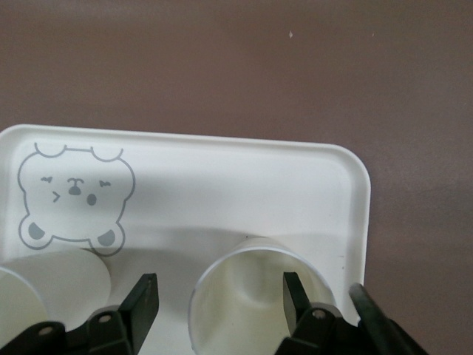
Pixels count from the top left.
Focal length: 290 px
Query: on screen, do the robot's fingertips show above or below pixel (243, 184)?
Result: Below.
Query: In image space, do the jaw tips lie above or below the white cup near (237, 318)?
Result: Above.
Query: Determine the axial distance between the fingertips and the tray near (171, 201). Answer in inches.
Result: 3.0 in.
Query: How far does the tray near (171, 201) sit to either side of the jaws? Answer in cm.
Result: 4.3 cm left.
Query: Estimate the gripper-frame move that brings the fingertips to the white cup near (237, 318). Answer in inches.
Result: 0.4 in right; 1.6 in down; 1.1 in forward.
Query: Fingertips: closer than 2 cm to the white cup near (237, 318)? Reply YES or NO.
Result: NO.
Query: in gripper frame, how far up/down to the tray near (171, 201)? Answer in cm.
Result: 3.3 cm up.
